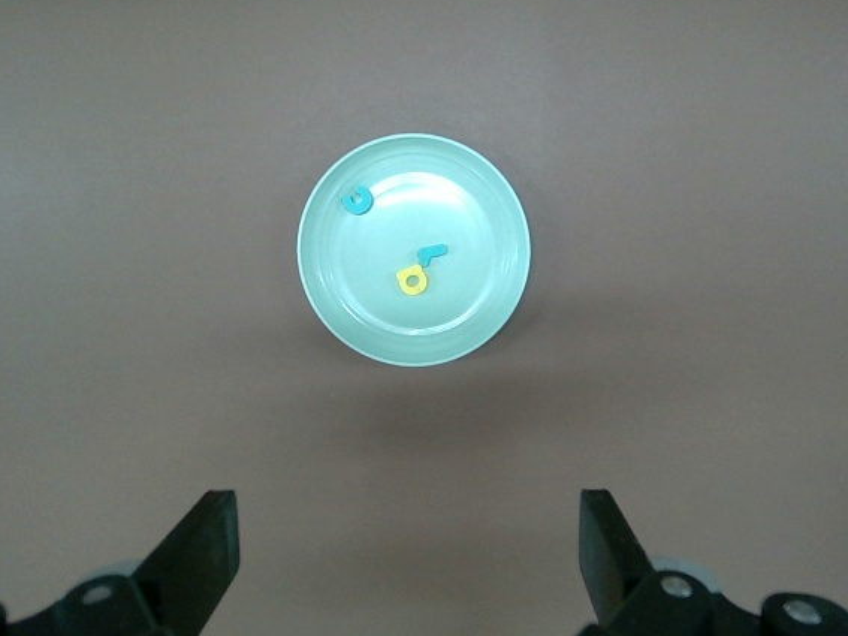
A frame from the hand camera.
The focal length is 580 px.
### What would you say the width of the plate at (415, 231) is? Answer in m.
The plate at (415, 231): about 0.197 m.

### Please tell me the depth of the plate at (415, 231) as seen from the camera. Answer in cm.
Its depth is about 51.0 cm.

